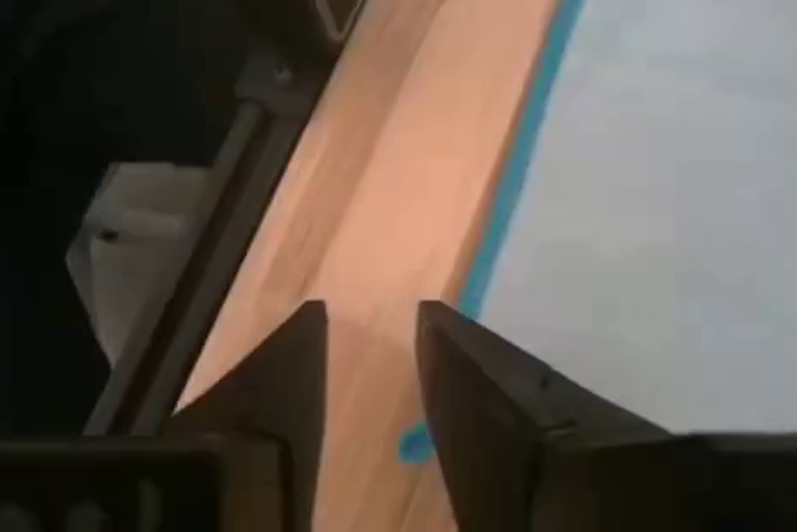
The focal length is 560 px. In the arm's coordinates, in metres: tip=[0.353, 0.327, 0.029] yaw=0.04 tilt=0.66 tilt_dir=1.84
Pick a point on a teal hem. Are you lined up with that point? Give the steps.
Teal hem: at (523, 154)
Going straight down, the gripper lands at: (384, 337)
Gap right in the image ≈ 0.039 m
Gap up in the image ≈ 0.048 m
Image right, in the arm's axes = (cos(yaw), sin(yaw)) = (cos(0.04), sin(0.04)) = (0.999, 0.040)
Image up, in the arm's axes = (-sin(yaw), cos(yaw)) = (-0.040, 0.999)
Move = gap right * image right + gap up * image up = 0.039 * (0.999, 0.040) + 0.048 * (-0.040, 0.999) = (0.037, 0.050) m
New position = tip + move = (0.353, 0.327) + (0.037, 0.050) = (0.390, 0.377) m
Length of the move = sqrt(0.037^2 + 0.050^2) = 0.062 m
Lined up (within 0.02 m)? 0.062 >= 0.02, so no
